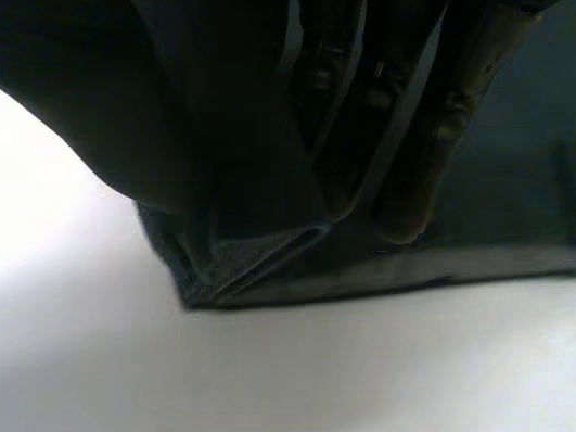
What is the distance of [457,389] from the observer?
1.043ft

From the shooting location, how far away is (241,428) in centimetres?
28.9

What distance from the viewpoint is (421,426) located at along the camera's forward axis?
31.0 centimetres

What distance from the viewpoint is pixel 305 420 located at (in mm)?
297

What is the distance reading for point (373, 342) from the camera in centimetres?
31.5

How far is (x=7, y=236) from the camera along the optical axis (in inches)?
11.53

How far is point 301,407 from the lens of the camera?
0.979ft

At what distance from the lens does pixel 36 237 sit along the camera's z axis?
295mm

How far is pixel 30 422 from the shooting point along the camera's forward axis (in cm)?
27.1
